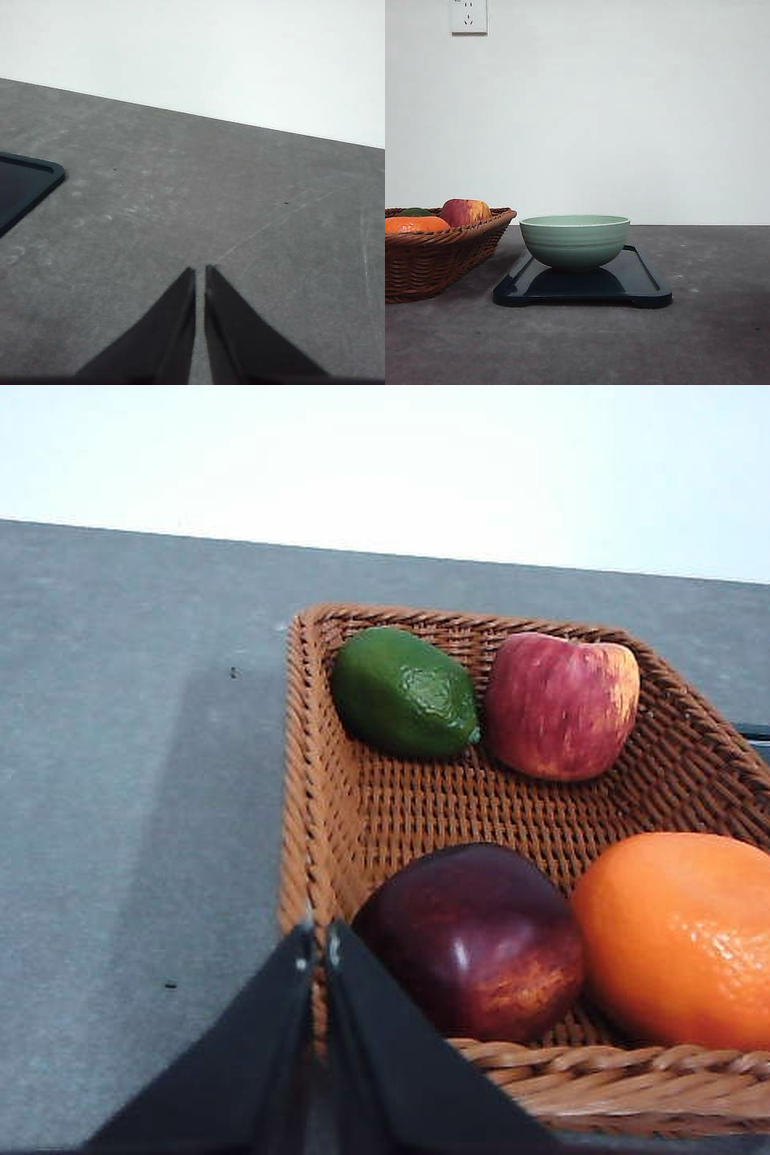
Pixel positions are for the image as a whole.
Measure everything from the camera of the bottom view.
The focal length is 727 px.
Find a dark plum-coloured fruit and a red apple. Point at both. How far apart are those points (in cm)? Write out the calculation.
Dark plum-coloured fruit: pixel (478, 939), depth ~ 19.8 cm
Red apple: pixel (562, 703), depth ~ 33.0 cm
Difference across the image ~ 10.0 cm
Depth difference = 33.0 - 19.8 = 13.2 cm
Straight-line distance = sqrt(difference across the image**2 + depth difference**2) = sqrt(10.0**2 + 13.2**2) = 16.6 cm
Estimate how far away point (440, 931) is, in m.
0.200
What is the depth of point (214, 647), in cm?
49.5
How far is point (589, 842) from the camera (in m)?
0.332
